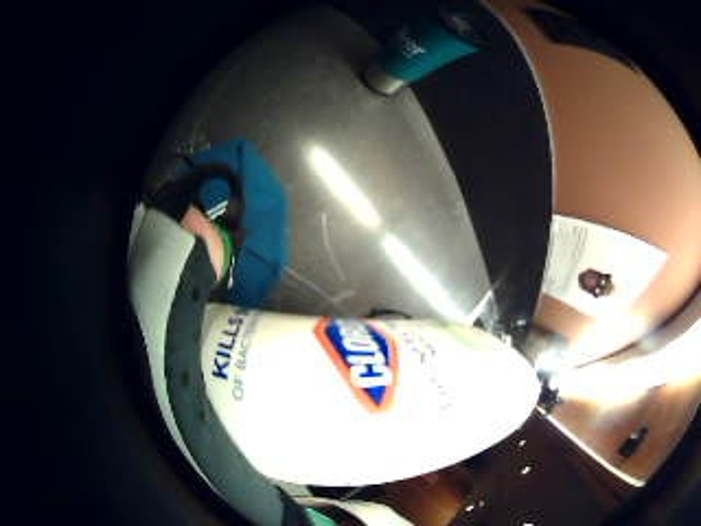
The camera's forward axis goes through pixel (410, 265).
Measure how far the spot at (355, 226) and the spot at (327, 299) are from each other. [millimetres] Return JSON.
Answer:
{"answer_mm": 129}
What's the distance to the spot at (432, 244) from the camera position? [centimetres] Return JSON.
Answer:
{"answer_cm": 35.9}
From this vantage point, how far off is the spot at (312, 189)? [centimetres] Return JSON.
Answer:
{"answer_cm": 21.5}
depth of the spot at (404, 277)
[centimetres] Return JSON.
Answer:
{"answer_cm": 34.7}
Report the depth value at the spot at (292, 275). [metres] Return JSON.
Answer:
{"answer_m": 0.233}
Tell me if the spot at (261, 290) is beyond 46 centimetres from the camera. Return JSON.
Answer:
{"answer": false}
